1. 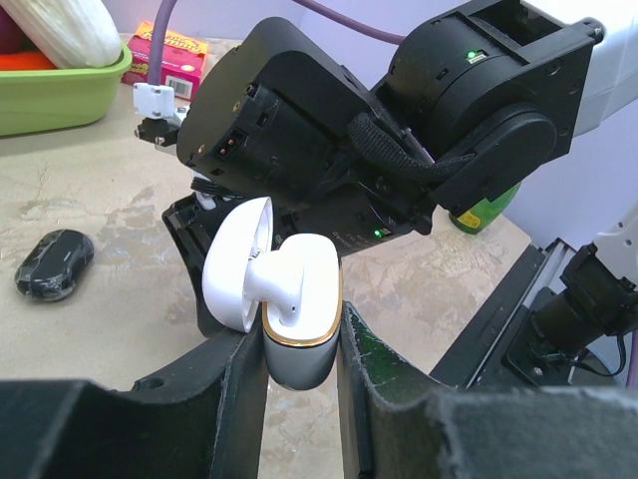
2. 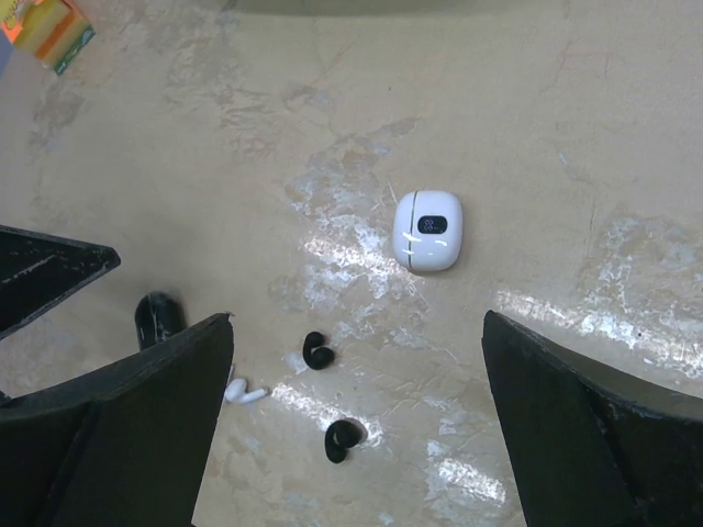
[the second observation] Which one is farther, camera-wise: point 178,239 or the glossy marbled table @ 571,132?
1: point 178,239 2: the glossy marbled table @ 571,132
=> 1
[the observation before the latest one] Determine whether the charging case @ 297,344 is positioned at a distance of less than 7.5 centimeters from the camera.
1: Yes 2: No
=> 2
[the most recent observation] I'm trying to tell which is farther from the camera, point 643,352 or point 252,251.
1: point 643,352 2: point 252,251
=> 2
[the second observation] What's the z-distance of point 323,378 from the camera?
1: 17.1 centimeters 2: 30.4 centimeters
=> 2
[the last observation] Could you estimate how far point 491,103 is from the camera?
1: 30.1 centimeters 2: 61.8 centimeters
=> 1
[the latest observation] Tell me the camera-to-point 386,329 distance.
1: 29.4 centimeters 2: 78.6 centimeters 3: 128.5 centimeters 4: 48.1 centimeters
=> 1
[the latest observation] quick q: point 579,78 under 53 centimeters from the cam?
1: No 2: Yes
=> 2
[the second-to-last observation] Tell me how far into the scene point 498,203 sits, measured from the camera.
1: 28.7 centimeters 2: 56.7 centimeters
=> 2
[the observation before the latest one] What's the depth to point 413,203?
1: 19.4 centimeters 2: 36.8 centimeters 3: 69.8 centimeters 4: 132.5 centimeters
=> 1
